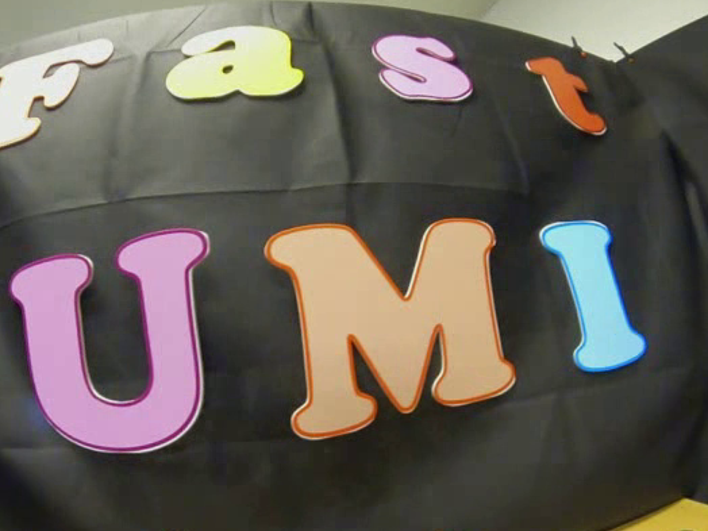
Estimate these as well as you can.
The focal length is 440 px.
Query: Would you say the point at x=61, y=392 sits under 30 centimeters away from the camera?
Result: No.
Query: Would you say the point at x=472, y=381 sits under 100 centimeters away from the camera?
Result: Yes.
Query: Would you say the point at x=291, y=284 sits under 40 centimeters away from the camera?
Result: No.
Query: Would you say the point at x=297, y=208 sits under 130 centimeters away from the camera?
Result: Yes.
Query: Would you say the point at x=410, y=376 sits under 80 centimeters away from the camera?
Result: Yes.
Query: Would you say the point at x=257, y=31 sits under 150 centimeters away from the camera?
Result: Yes.
